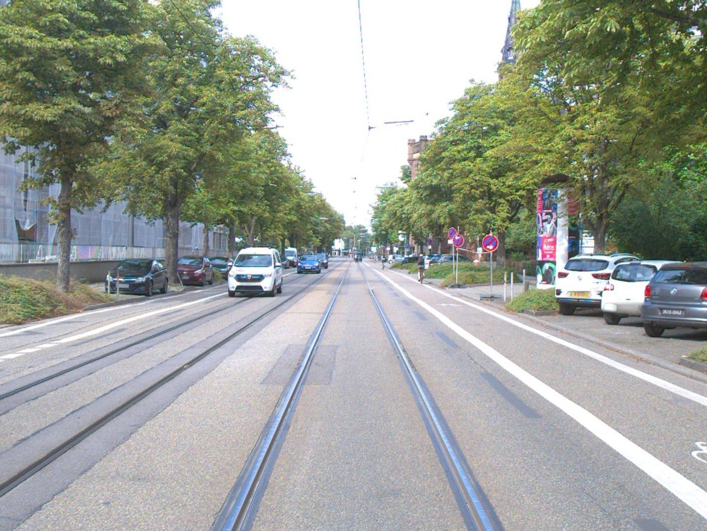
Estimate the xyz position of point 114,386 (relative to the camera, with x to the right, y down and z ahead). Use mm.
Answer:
(-2737, 1322, 9244)

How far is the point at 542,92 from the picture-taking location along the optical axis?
24578 millimetres

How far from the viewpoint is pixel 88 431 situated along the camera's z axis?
275 inches

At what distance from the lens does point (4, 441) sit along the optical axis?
6658 mm

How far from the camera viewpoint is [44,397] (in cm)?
861

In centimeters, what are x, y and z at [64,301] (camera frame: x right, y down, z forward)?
(-794, 94, 2218)

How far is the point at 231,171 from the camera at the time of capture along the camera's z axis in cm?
4674

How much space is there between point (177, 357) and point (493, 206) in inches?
1405

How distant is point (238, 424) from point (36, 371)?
4.51 meters

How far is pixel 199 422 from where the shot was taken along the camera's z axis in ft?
24.2

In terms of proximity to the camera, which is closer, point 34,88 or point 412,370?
point 412,370

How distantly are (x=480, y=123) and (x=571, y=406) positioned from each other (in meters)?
34.9

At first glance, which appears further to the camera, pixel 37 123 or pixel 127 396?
pixel 37 123

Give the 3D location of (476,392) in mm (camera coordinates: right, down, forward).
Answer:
(1386, 1364, 9047)

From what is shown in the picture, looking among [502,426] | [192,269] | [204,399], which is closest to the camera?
[502,426]

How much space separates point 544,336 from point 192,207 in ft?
107

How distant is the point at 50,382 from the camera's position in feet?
31.4

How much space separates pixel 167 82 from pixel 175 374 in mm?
27344

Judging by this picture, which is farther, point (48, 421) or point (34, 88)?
point (34, 88)

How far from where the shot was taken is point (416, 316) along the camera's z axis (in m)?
20.7

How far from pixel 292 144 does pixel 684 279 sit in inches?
2044

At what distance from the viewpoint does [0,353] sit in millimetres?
12867

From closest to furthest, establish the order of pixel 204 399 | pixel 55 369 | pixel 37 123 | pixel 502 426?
pixel 502 426 < pixel 204 399 < pixel 55 369 < pixel 37 123
